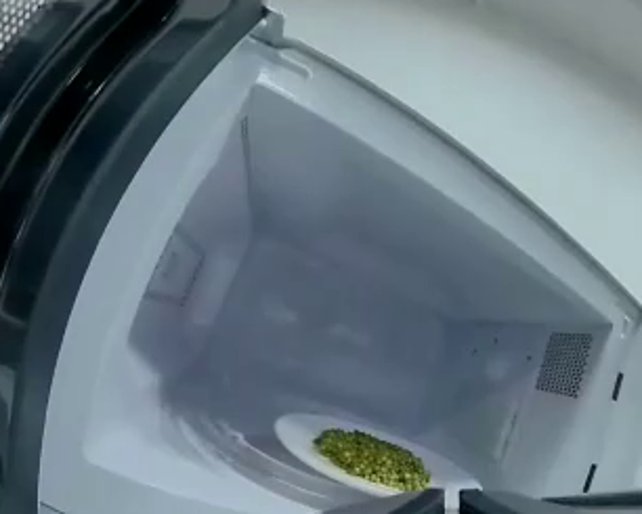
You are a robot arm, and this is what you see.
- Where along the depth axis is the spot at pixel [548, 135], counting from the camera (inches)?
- 49.7 inches.
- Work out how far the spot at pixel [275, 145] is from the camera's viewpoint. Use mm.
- It's 194 millimeters away.
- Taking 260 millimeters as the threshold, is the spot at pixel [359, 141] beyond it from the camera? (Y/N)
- N
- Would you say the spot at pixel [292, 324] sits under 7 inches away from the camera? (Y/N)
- N
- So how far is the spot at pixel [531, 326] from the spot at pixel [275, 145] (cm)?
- The distance is about 26.5 centimeters.
